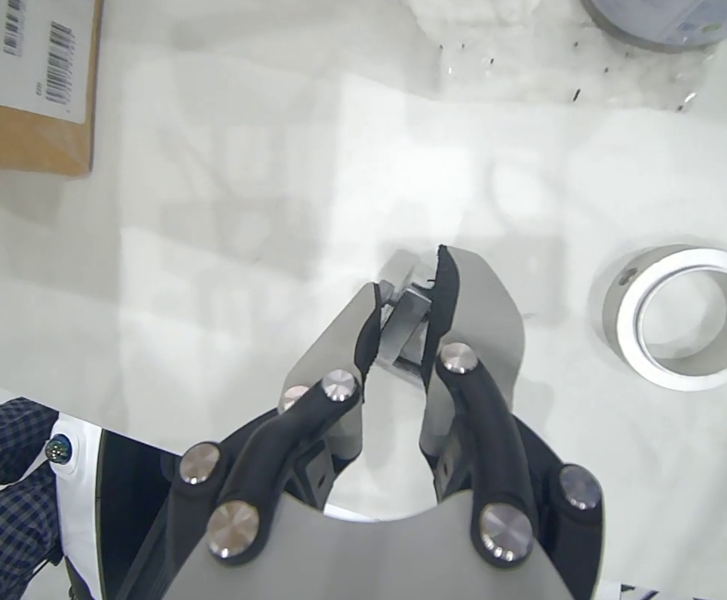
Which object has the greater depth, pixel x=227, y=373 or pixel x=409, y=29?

pixel x=227, y=373

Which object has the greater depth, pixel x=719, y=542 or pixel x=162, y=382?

pixel x=162, y=382

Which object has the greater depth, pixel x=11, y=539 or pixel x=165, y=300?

pixel x=11, y=539

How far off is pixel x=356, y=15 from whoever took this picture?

5.0 inches

